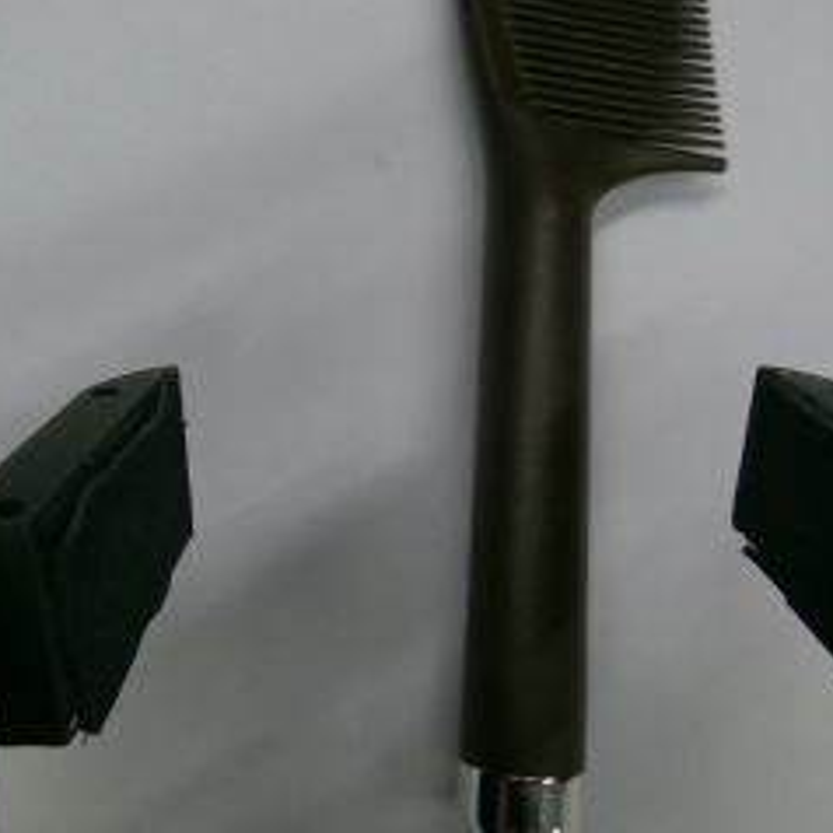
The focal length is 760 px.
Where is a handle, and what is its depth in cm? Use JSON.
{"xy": [526, 565], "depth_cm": 11.7}
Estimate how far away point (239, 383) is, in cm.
13.3
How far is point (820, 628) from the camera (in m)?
0.088
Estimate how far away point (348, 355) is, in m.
0.135
